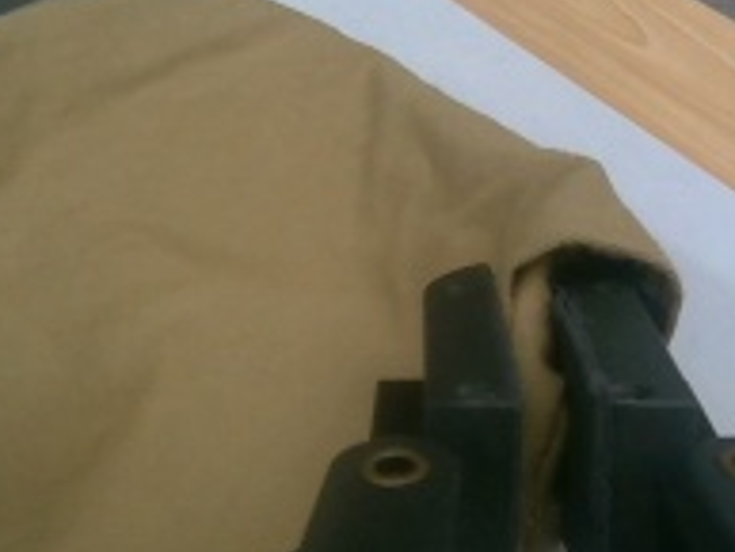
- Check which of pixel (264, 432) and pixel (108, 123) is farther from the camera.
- pixel (108, 123)
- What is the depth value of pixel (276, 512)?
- approximately 145 mm
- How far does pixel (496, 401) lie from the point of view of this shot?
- approximately 74 mm
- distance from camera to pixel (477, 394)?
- approximately 76 mm
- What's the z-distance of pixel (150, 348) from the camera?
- approximately 166 mm
